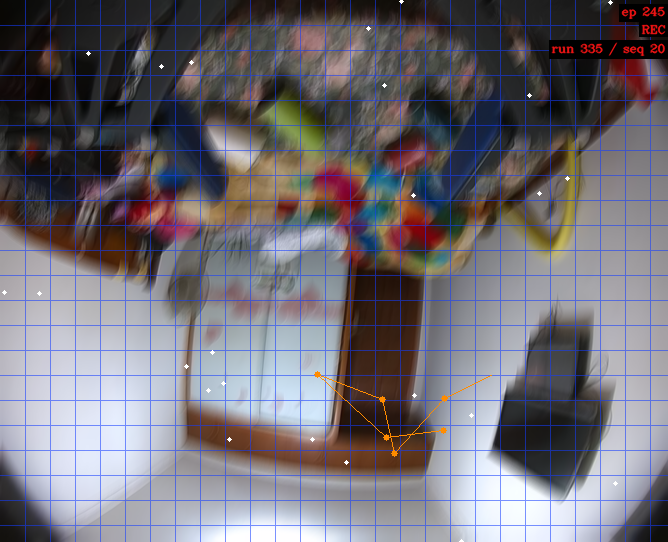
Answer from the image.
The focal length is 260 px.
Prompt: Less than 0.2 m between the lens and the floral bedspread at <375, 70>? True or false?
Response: false

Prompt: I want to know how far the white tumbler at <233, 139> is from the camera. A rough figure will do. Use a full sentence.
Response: From where the picture was taken, the white tumbler at <233, 139> is about 0.4 m away.

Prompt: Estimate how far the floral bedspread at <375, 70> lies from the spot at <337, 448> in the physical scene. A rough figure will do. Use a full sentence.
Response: Between the spot at <337, 448> and the floral bedspread at <375, 70>, the distance is 2.7 m.

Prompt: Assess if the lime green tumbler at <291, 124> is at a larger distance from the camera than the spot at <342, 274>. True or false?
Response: false

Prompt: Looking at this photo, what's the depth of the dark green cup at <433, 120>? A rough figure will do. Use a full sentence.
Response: The photo places the dark green cup at <433, 120> at a depth of 0.4 m.

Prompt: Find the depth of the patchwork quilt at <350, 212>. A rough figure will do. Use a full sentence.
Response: The patchwork quilt at <350, 212> lies at roughly 0.9 m from the camera.

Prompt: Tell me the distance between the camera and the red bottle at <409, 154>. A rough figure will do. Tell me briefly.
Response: The red bottle at <409, 154> sits 0.5 m from the camera.

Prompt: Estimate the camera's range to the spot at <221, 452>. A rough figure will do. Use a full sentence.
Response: The z-distance from the camera to the spot at <221, 452> is 2.0 m.

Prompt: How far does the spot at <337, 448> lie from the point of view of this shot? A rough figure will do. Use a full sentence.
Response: Measured from the camera, the spot at <337, 448> is 2.1 m away.

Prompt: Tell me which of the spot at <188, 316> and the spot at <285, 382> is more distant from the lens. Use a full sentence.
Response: Between the spot at <188, 316> and the spot at <285, 382>, the object deeper in the scene is the spot at <285, 382>.

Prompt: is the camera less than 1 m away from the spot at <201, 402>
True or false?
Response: false

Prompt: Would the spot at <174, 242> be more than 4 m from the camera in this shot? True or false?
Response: false

